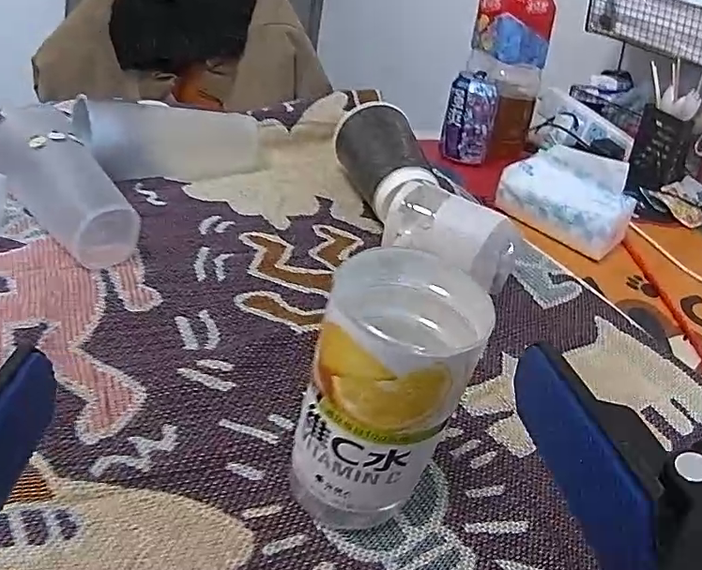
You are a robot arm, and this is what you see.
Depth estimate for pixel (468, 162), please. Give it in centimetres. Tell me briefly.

Roughly 72.6 cm.

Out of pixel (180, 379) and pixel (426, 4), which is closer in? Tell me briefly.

pixel (180, 379)

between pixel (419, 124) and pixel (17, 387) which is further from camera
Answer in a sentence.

Pixel (419, 124) is the farther one.

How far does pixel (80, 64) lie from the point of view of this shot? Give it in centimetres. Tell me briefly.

97.6 cm.

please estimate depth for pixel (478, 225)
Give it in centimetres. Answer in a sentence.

The depth is 43.7 cm.

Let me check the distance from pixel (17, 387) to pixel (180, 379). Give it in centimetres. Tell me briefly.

Estimated: 23.9 cm.

